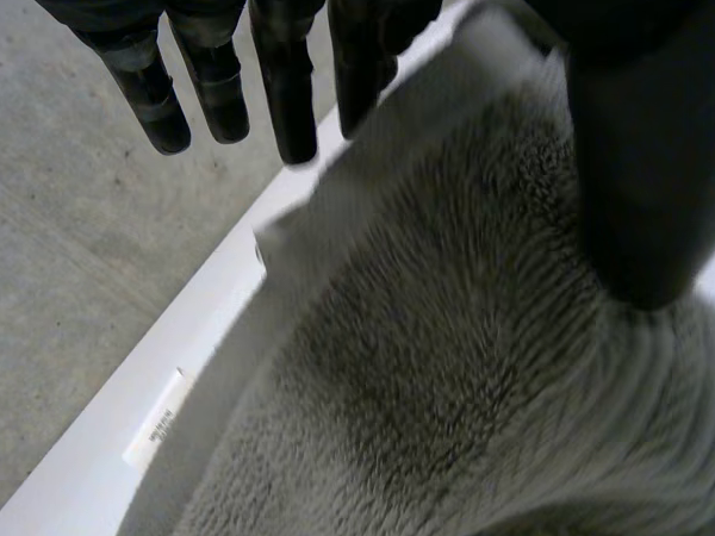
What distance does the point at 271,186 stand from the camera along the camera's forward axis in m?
0.726

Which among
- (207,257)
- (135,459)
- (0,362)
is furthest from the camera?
(207,257)

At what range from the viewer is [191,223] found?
664 millimetres

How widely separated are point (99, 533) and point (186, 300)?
304 millimetres

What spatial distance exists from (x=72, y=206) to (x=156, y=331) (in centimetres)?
18.3

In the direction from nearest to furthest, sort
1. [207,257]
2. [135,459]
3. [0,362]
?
[135,459] < [0,362] < [207,257]

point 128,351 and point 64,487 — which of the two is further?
point 128,351

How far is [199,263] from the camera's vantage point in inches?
26.32

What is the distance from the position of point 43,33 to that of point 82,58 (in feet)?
0.142

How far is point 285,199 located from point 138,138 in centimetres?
20.7

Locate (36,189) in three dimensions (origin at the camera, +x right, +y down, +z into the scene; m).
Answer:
(-0.375, -0.091, 0.552)

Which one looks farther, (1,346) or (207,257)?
(207,257)

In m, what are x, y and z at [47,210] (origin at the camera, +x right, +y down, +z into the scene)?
(-0.367, -0.068, 0.558)

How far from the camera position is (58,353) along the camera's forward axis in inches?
22.17

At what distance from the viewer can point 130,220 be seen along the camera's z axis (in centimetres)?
61.4

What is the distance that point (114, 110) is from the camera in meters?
0.604

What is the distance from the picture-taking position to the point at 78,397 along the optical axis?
1.883ft

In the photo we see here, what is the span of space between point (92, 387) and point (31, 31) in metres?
0.428

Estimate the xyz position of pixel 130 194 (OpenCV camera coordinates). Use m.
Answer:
(-0.296, -0.096, 0.615)

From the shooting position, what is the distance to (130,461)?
38.9 centimetres

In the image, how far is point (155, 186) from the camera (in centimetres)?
63.4

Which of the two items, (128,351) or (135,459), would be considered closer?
(135,459)

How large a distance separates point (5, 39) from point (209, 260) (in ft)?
1.100
